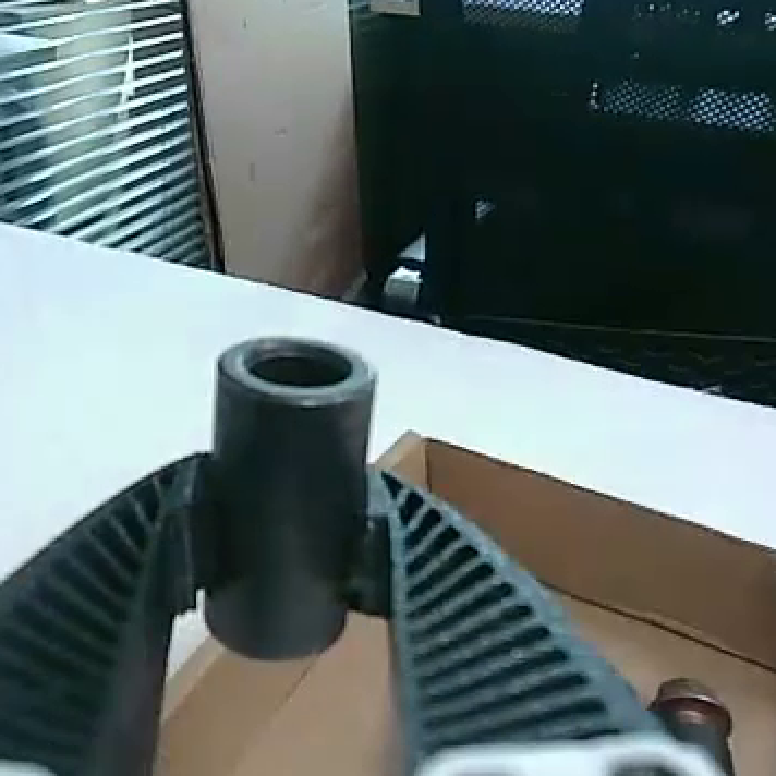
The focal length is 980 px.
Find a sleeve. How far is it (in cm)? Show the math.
Location: (293, 491)
Edge pixels: (276, 660), (290, 338)
Span in pixels = √((290 - 276)² + (660 - 338)²) = 322 px
True span ≈ 4.2 cm
Distance = focal length × true span / span in pixels = 980 × 4.2 / 322 = 12.8 cm
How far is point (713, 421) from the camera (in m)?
0.421
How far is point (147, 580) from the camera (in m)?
0.105
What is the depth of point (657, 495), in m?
0.375
